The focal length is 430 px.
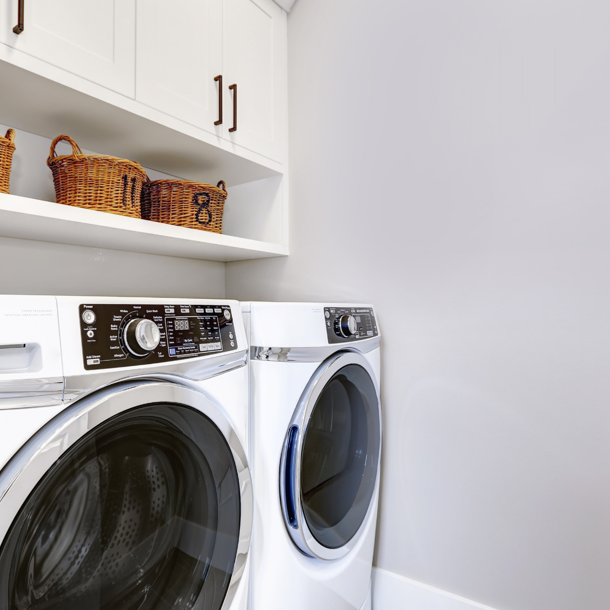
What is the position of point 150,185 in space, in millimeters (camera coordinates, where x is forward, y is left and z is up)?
(1387, 498, 385)

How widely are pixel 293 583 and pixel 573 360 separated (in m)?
0.95

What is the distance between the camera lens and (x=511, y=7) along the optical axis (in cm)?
131

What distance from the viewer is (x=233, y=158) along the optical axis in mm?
1545

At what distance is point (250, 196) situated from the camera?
6.09 feet

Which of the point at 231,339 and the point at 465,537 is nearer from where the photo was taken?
the point at 231,339

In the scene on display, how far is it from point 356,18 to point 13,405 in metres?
1.70

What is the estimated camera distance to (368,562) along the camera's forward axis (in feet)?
4.62

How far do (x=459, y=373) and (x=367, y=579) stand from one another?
29.2 inches

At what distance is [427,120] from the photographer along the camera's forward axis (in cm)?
147

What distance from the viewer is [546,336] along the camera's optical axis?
4.12 ft

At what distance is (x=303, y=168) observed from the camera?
1.74m

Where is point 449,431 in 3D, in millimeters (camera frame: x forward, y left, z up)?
(1417, -473, -414)

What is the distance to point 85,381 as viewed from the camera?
633 millimetres

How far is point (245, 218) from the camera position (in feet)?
6.11

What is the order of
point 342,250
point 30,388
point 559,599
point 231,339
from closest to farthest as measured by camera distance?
point 30,388
point 231,339
point 559,599
point 342,250

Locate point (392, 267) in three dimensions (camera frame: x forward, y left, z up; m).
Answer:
(1.54, -0.31, 0.13)

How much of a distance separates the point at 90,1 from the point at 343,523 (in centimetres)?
155

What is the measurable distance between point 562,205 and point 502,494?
0.88m

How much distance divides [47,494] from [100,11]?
1.13 meters

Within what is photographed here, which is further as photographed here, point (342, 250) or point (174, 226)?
point (342, 250)

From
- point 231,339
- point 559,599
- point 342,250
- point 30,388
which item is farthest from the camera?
point 342,250

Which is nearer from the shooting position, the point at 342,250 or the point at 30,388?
the point at 30,388
